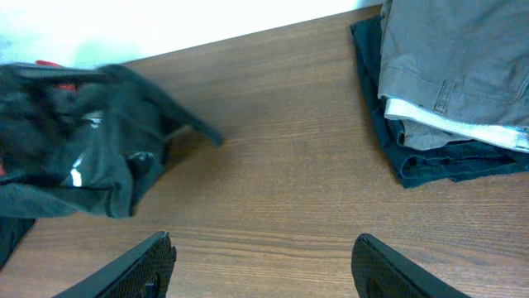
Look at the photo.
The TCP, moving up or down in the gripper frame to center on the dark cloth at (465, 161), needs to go 7 centimeters down.
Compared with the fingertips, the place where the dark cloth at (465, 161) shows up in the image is higher.
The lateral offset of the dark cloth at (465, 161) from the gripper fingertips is 24 centimeters to the right.
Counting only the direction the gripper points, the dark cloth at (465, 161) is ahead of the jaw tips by 21 centimeters.
